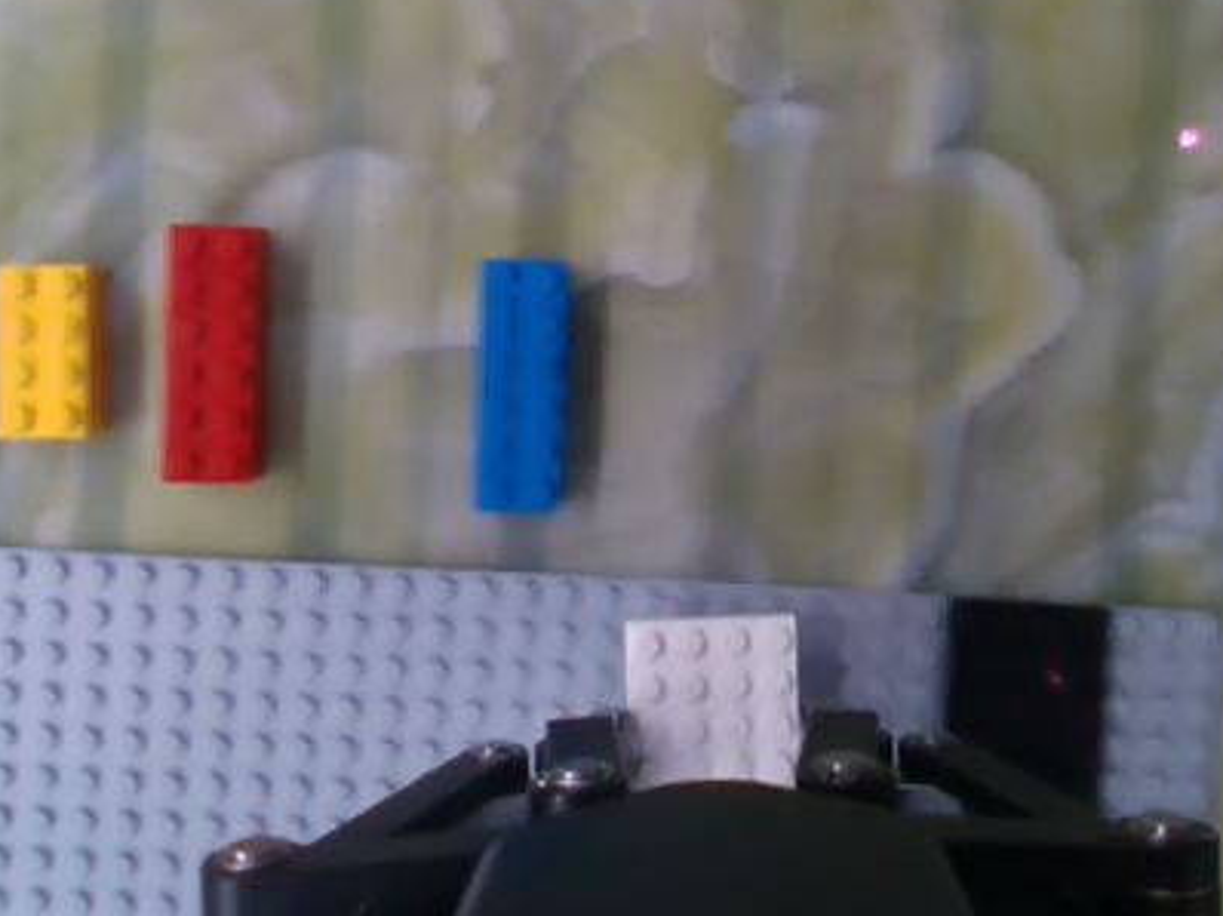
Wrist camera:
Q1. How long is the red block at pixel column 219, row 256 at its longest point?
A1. approx. 4.6 centimetres

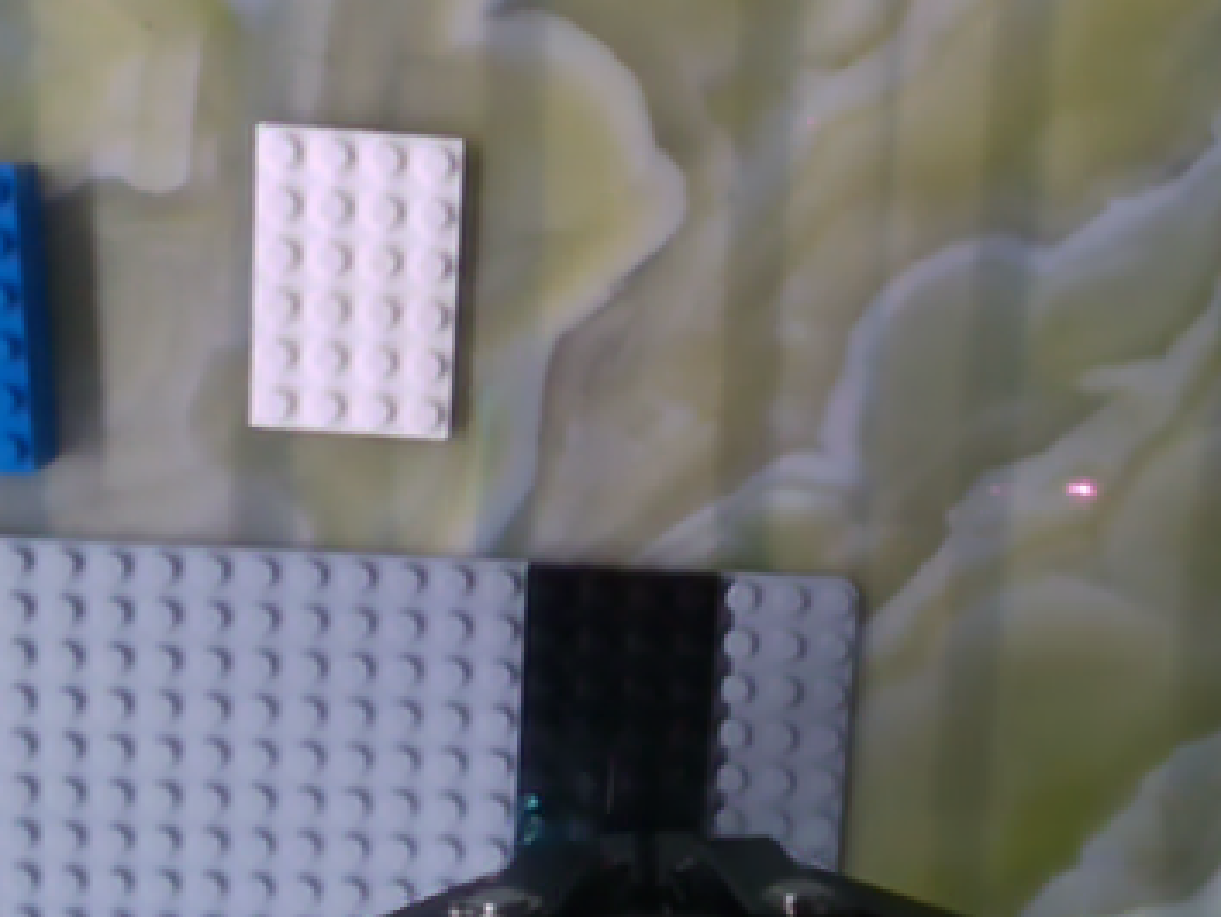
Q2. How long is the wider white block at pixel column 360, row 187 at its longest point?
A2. approx. 4.8 centimetres

